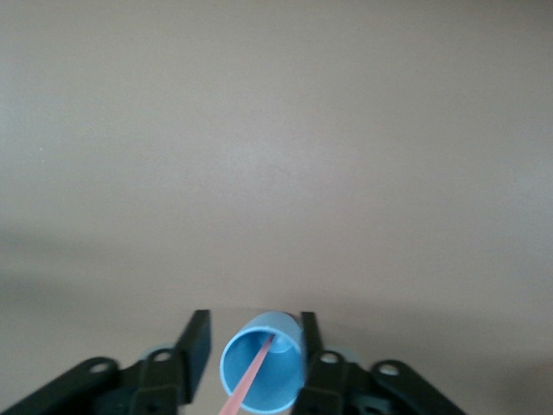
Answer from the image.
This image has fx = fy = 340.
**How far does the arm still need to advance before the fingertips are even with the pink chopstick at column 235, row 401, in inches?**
Approximately 1.9 in.

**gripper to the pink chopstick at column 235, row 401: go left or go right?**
Left.

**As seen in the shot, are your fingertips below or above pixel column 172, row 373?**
Above.

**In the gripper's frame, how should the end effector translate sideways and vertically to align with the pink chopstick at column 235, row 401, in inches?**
0.7 in to the left; 2.9 in down.

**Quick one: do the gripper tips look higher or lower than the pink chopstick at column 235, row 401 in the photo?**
Higher.

